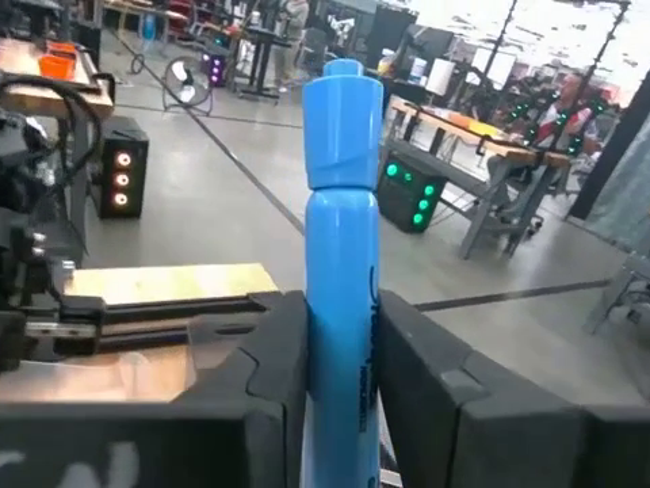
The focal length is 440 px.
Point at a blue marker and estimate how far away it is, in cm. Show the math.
Pixel: (343, 95)
Opposite edges: (306, 273), (378, 273)
Apparent span = 378 - 306 = 72 px
Physical span: about 1.6 cm
Distance = focal length * physical span / apparent span = 440 * 1.6 / 72 = 9.8 cm
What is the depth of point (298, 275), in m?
2.52
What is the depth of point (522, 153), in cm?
293.6
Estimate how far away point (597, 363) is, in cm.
247.6
